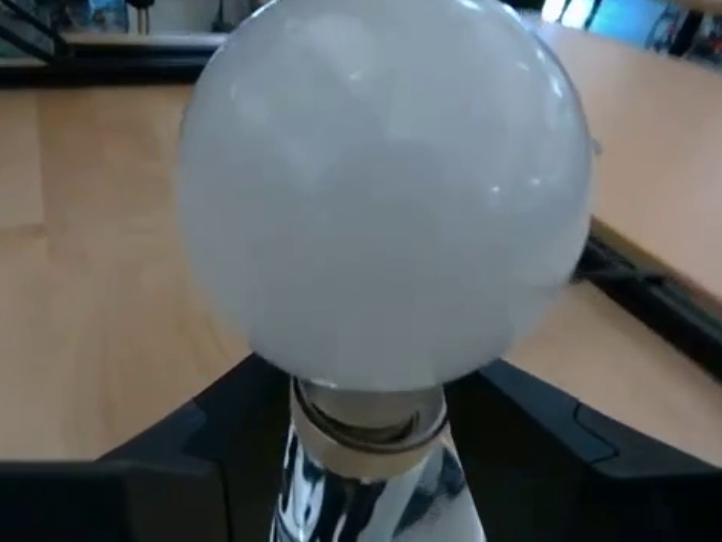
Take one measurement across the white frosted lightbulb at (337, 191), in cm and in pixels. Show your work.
Physical size ≈ 5.6 cm
Edge pixels: (177, 191), (589, 191)
Size in the image = 589 - 177 = 412 px
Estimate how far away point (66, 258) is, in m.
0.262
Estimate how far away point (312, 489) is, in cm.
11.1
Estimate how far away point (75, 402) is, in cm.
19.6
